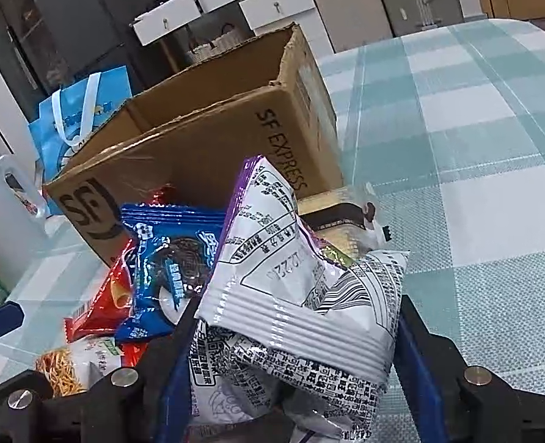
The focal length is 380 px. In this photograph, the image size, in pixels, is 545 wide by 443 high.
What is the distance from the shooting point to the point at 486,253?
0.580 ft

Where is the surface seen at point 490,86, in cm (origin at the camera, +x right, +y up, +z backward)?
(21.5, 13.4, -30.9)

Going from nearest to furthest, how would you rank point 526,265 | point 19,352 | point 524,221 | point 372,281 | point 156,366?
point 156,366 → point 372,281 → point 526,265 → point 524,221 → point 19,352

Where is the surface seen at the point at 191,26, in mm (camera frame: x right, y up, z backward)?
(-598, 1378, -2371)

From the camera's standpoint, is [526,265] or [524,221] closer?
[526,265]

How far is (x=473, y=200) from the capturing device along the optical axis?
0.210 m

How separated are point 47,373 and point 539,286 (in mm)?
244

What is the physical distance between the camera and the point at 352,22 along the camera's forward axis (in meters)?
1.632

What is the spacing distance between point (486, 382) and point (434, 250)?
0.445 ft

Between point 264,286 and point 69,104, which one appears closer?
point 264,286

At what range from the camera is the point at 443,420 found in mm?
63

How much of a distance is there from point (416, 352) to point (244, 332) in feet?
0.141

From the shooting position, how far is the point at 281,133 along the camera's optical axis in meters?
0.194

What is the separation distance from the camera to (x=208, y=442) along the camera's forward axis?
160 mm

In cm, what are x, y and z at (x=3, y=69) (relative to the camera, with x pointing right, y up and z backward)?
(-255.2, 137.6, -262.1)

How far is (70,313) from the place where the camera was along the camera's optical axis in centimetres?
31.1

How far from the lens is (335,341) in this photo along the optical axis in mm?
90

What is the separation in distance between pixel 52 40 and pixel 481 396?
10.634ft

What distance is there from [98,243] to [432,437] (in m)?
0.279

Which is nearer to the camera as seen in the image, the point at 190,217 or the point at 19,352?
the point at 190,217

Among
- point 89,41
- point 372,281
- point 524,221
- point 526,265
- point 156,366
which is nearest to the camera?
point 156,366

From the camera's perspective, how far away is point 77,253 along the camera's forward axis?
0.404m

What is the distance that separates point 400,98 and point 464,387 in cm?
35.1
